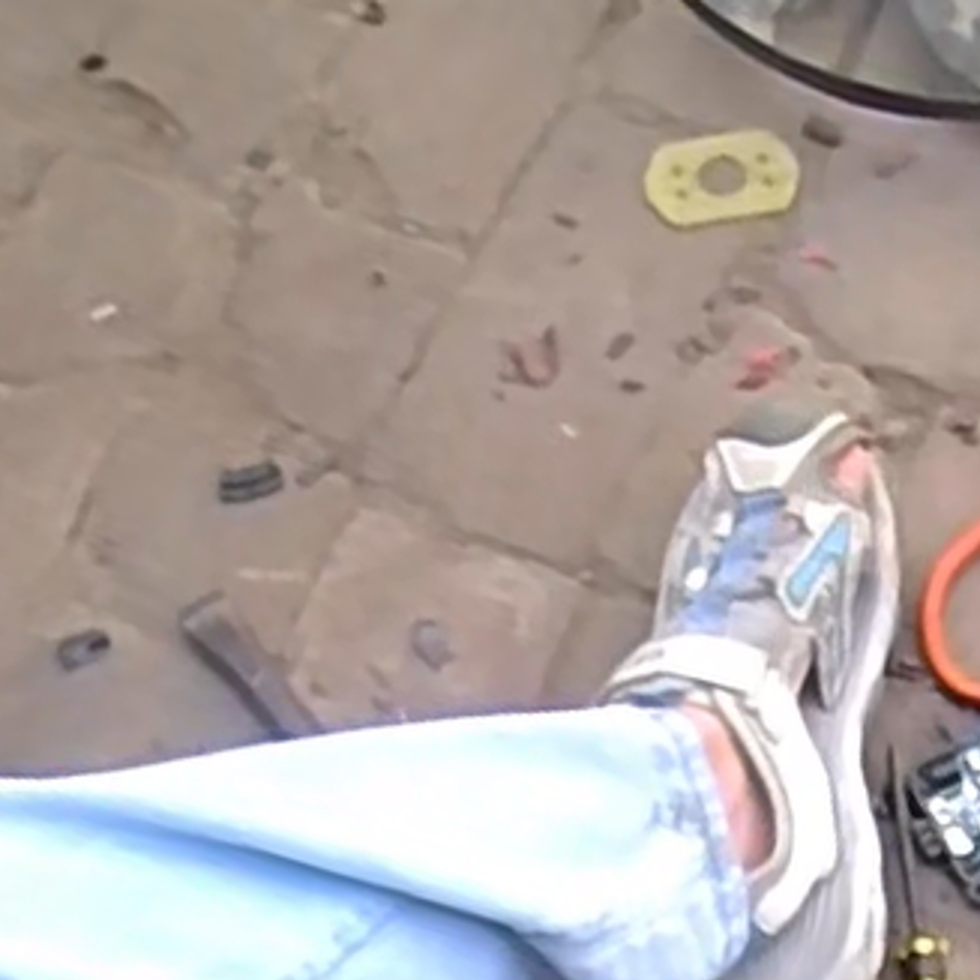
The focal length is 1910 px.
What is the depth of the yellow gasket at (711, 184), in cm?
92.9
